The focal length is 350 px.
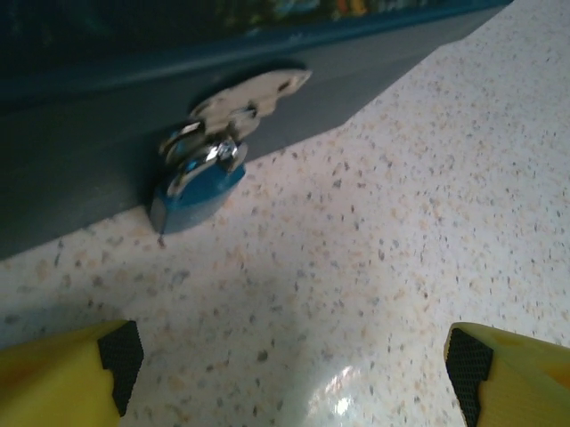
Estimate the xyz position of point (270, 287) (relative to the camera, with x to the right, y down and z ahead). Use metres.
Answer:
(-0.005, 0.025, 0.118)

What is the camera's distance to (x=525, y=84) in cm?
22.8

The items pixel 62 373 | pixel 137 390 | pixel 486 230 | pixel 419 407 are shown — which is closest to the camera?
pixel 62 373

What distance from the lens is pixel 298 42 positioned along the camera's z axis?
51mm

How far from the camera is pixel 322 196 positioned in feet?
0.446

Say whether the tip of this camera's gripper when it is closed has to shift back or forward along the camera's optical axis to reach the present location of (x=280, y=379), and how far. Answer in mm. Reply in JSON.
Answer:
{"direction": "forward", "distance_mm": 19}

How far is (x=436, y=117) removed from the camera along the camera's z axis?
179 millimetres

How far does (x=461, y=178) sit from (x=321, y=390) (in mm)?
125

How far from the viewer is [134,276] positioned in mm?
101

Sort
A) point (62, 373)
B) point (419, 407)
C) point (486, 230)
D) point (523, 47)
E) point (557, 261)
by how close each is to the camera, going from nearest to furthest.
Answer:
point (62, 373) < point (419, 407) < point (486, 230) < point (557, 261) < point (523, 47)

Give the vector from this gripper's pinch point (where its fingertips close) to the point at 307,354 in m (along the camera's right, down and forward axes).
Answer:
(0.006, 0.014, 0.025)

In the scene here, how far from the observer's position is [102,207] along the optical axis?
0.087 meters

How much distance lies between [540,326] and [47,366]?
208 mm

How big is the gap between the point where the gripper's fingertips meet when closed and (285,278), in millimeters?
30

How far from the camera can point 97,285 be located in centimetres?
9.6

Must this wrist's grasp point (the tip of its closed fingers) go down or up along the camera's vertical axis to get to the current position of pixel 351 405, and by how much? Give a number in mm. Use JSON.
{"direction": "down", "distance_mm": 33}

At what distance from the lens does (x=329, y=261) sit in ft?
0.427

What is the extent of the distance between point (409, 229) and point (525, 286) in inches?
3.15

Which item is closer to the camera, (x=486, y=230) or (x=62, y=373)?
(x=62, y=373)

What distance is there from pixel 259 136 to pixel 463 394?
8.5 cm

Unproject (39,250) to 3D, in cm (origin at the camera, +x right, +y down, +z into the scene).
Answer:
(-6.6, 1.0, 9.2)

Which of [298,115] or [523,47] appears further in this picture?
[523,47]

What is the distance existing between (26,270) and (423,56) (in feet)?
0.403

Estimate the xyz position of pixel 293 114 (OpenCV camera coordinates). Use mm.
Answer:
(2, -27, 93)

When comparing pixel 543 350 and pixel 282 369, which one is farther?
pixel 282 369

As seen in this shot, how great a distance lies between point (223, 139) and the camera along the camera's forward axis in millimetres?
73

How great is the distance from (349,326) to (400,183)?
0.223ft
